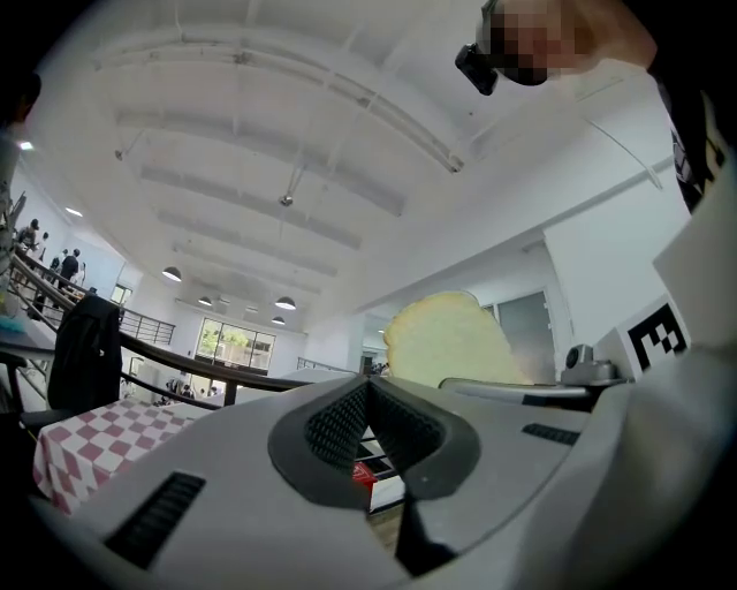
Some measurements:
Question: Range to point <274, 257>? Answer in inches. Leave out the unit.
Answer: 173.9

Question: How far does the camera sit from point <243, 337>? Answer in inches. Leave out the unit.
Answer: 236.7

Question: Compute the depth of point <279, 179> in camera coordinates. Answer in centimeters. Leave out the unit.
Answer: 252.1

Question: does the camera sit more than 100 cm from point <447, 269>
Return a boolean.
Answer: True

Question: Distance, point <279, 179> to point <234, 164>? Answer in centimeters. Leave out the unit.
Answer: 89.3

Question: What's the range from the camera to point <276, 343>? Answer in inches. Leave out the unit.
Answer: 250.8

